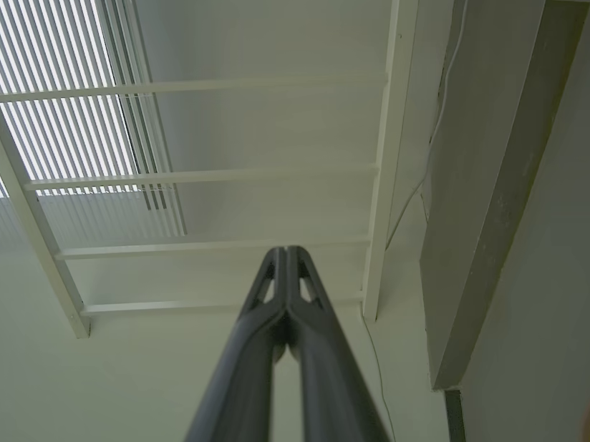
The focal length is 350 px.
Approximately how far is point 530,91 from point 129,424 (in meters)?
1.216

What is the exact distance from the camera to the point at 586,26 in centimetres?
51.0

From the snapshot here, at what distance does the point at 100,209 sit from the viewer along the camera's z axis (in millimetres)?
943

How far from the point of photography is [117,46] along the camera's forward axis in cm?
73.7

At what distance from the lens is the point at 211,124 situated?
36.74 inches

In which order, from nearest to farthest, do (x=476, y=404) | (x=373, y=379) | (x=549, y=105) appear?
(x=549, y=105) → (x=476, y=404) → (x=373, y=379)

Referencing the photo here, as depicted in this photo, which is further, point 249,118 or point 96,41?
point 249,118

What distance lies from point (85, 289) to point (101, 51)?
2.272 feet

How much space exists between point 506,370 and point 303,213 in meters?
0.609

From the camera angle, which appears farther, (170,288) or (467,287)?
(170,288)

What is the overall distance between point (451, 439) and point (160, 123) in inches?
45.35

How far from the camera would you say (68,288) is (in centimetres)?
95.3

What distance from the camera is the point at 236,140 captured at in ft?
3.169

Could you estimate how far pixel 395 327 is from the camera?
1071mm

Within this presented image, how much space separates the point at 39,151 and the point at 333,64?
2.461 feet

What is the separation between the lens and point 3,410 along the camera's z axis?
3.030 ft

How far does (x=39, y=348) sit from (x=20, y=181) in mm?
535

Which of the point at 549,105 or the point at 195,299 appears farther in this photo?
the point at 195,299

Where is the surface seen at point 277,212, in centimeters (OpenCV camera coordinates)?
(-5.3, -2.6, 104.4)

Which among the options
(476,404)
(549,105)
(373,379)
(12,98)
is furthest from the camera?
(373,379)

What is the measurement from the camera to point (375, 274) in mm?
1021

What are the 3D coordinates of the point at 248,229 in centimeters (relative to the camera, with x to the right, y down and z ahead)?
(-14.5, 2.7, 109.4)

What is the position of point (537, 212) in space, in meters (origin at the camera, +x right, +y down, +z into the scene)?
(0.425, -0.015, 0.631)
